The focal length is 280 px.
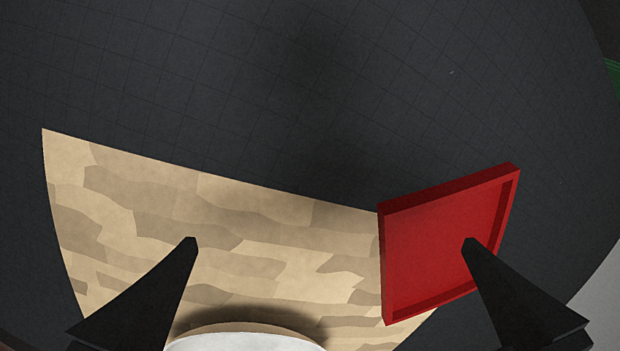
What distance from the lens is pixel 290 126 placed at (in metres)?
0.127

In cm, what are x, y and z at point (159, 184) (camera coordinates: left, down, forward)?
(7.8, 0.5, 12.9)

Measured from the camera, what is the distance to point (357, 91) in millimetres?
124

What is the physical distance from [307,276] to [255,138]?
0.102 metres

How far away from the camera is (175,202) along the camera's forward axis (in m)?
0.136

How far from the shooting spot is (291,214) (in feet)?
0.497

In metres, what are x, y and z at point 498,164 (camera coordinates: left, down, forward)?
(-0.129, -0.008, 0.161)

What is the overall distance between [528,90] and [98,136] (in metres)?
0.252

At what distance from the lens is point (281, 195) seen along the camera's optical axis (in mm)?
144

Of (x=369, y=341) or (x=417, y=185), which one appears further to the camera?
(x=369, y=341)

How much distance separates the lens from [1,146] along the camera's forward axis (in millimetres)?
96

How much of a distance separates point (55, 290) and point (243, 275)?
7.23 inches

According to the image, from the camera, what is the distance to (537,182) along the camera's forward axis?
0.592 ft

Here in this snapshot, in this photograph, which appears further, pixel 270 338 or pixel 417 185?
pixel 270 338

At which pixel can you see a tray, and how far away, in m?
(439, 239), 0.180 m

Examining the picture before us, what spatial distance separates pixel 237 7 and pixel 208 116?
0.163 ft

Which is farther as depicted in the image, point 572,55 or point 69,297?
point 69,297

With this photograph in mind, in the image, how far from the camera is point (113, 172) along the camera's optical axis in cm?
12.1
